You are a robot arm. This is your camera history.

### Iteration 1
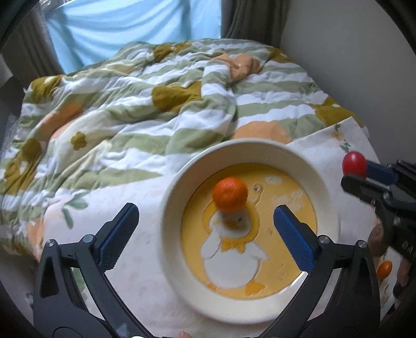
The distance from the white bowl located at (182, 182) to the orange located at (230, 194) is 49 mm.
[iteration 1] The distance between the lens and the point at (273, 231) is 154 mm.

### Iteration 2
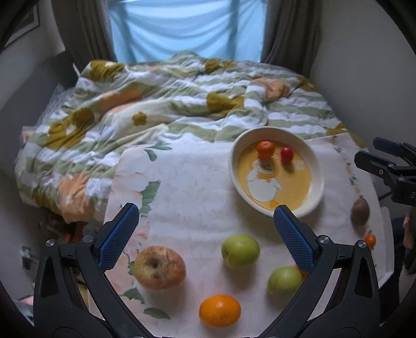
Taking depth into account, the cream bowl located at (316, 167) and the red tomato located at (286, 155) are 73 mm apart.
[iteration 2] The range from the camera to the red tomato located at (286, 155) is 293 mm.
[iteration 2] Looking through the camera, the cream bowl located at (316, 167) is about 277 mm away.
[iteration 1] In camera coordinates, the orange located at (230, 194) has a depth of 147 mm.
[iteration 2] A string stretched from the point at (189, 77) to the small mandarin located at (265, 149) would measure 765 mm.
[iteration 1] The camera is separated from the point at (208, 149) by 170 mm.
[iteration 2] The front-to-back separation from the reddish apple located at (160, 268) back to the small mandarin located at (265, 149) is 134 mm.
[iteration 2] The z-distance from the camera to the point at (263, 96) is 696 mm.
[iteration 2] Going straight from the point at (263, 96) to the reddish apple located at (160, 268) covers 764 mm.
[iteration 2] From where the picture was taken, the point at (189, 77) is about 861 mm away.
